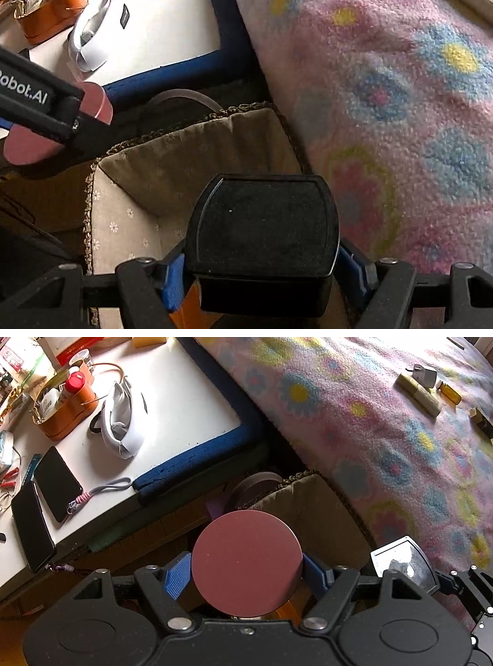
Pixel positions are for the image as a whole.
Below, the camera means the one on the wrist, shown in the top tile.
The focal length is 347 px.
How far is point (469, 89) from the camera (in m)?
0.200
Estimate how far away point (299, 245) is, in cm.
11.2
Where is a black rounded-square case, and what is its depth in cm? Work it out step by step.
Pixel: (261, 230)
Edge pixels: (185, 242), (339, 247)
Size in pixels = √((339 − 185)² + (247 − 242)²) = 154 px
Physical size ≈ 5.3 cm
Distance from the camera = focal length × physical size / size in pixels = 347 × 5.3 / 154 = 11.9 cm
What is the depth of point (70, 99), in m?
0.106
